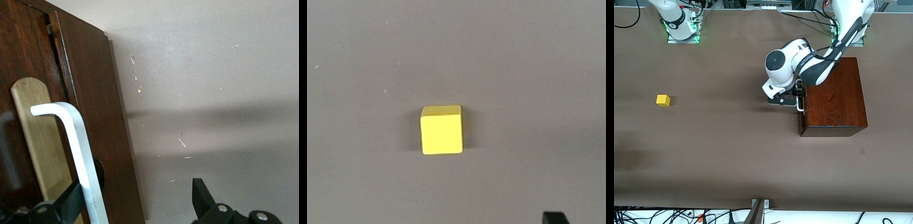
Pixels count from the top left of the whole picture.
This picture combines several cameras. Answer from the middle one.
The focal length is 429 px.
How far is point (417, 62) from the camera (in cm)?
55.6
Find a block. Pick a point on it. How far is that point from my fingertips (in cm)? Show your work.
Where the fingertips would meet: at (420, 222), depth ≈ 16.4 cm
Block: at (442, 130), depth ≈ 51.5 cm
Ahead = object depth - fingertip depth = 51.5 - 16.4 = 35.1 cm
Right of the fingertips ≈ 0.3 cm
Down from the fingertips ≈ 1.7 cm
Total distance = √(ahead² + right² + down²) = √(35.1² + 0.3² + 1.7²) = 35.1 cm
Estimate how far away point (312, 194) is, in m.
0.594
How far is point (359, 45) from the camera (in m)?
0.554
